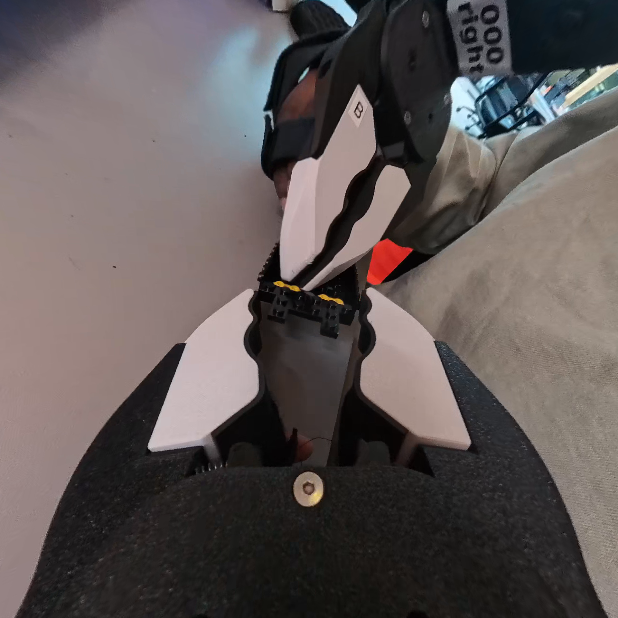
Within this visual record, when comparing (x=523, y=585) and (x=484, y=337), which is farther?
(x=484, y=337)

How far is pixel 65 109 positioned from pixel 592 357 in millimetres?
311

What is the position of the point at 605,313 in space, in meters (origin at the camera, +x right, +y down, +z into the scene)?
(0.169, 0.003, 0.148)

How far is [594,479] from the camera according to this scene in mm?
121

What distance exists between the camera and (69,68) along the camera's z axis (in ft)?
0.47

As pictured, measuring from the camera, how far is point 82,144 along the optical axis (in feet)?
0.44

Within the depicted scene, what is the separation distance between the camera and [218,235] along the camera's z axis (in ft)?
0.52

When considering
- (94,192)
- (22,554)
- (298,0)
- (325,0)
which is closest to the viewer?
(22,554)

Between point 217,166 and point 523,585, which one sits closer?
point 523,585

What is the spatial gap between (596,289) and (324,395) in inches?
6.87

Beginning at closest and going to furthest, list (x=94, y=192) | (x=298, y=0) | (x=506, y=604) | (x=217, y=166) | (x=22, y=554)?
(x=506, y=604) < (x=22, y=554) < (x=94, y=192) < (x=217, y=166) < (x=298, y=0)

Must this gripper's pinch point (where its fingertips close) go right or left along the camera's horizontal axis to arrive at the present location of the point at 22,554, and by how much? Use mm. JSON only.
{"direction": "left", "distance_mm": 87}

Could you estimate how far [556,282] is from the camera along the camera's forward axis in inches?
6.73

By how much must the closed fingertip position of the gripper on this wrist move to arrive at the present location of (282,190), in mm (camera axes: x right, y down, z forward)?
(-14, -58, 0)

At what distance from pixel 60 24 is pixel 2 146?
0.333 feet

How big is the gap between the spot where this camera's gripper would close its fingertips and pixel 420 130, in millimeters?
110

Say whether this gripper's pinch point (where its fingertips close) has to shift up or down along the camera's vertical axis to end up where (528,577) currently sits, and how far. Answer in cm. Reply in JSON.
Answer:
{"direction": "down", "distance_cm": 5.0}

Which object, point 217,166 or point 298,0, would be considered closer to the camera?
point 217,166

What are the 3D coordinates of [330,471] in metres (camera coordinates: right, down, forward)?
(0.004, 0.033, 0.052)

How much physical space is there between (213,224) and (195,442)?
131mm

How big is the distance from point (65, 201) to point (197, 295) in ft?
0.23

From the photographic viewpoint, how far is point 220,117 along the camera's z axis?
19.4cm

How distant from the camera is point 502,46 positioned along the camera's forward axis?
0.397ft

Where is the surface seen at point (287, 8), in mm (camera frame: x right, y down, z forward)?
(-26, -369, 318)

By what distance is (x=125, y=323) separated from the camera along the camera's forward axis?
115 mm

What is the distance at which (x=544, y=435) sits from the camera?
5.49 inches

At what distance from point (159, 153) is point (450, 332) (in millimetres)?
235
